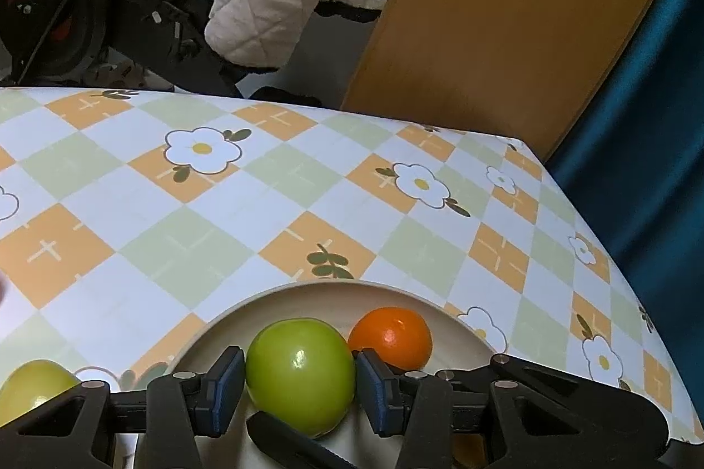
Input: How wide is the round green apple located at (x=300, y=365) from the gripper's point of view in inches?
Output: Roughly 1.7 inches
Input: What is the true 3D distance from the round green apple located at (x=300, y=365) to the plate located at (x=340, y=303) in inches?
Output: Roughly 2.6 inches
